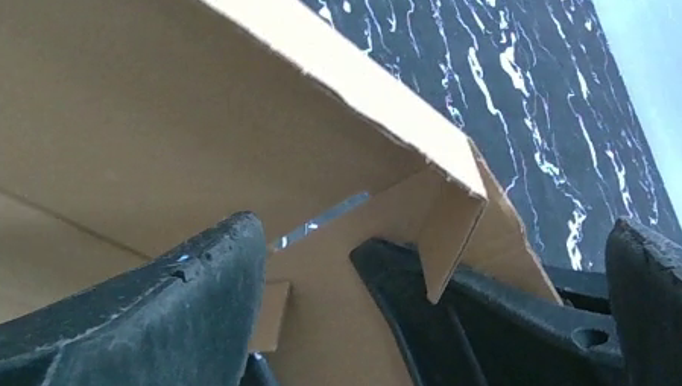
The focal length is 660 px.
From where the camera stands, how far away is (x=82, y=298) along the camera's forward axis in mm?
104

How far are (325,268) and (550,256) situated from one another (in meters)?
0.262

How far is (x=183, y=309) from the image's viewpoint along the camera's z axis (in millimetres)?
112

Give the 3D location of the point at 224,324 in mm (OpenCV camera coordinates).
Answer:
(-21, 25, 131)

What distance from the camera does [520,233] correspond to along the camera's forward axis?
0.592 feet

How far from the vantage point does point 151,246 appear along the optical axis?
0.248m

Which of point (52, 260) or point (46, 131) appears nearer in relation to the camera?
point (46, 131)

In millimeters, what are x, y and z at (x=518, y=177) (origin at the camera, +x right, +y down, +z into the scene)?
(126, -11, 450)

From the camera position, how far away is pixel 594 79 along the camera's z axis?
0.610 m

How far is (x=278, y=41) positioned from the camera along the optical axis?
0.468 ft

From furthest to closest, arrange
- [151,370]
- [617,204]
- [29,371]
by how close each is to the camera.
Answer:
[617,204] > [151,370] > [29,371]

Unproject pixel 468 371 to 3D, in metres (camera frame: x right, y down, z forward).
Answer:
(0.038, 0.052, 0.192)

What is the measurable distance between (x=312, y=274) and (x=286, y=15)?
10.8 cm

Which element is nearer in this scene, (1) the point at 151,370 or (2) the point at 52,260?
(1) the point at 151,370

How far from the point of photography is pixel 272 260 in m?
0.242

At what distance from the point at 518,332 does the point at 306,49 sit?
9.4 centimetres

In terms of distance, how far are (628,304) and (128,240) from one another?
17.7 cm

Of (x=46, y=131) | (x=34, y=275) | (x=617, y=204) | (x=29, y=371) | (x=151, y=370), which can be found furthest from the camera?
(x=617, y=204)

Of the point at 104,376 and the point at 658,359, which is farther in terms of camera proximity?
the point at 658,359

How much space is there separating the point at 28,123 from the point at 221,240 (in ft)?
0.332

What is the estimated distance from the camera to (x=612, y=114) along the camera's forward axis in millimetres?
609

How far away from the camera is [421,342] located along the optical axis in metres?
0.201

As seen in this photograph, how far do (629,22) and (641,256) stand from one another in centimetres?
66.4
